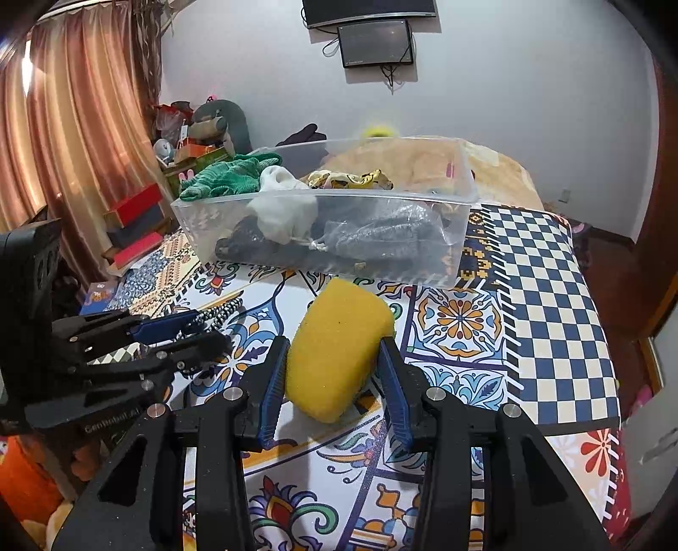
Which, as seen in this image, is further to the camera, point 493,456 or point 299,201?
point 299,201

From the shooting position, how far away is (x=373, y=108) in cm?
128.9

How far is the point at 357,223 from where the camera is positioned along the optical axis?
164 millimetres

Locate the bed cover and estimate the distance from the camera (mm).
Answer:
(551, 305), 144 mm

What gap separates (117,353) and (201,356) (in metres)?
0.126

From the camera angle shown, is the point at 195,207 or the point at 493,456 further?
the point at 195,207

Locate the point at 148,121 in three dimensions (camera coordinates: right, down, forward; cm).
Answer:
(-141.4, -123.3, 137.1)

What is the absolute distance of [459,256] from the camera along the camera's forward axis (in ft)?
0.500

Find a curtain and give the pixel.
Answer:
(76, 140)

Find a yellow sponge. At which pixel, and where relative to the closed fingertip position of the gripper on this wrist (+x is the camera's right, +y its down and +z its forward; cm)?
(337, 350), offset (0.2, -0.8, -2.4)

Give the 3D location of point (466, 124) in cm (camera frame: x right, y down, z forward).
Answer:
(77.5, -89.8, 115.8)

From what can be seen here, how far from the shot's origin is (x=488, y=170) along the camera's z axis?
622mm

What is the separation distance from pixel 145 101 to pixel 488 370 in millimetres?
2422

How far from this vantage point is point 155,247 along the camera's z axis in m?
0.798

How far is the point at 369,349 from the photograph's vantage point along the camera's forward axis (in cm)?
10.9

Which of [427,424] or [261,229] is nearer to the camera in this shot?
[427,424]

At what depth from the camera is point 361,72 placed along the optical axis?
45.27 inches

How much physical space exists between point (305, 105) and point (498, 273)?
1656mm

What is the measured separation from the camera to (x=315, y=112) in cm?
140.0

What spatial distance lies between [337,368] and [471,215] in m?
0.230
